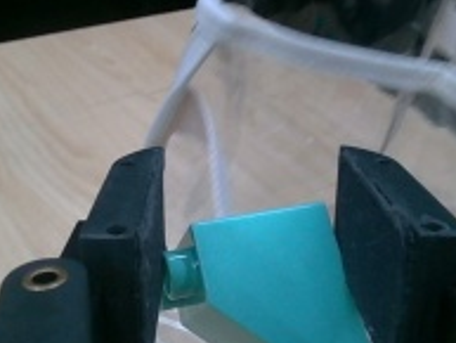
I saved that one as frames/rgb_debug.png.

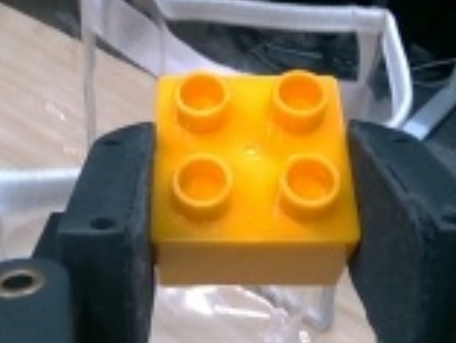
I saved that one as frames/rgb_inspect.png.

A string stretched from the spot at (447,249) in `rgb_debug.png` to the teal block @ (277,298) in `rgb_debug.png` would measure 1.4 inches.
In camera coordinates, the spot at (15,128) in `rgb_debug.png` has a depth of 17.1 inches.
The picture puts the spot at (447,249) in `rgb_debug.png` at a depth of 2.9 inches.
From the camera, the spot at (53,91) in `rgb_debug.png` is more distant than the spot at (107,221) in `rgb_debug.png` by 16.2 inches.
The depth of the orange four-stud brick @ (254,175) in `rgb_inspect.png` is 4.1 inches.
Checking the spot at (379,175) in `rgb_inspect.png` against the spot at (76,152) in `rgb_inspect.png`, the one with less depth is the spot at (379,175) in `rgb_inspect.png`.
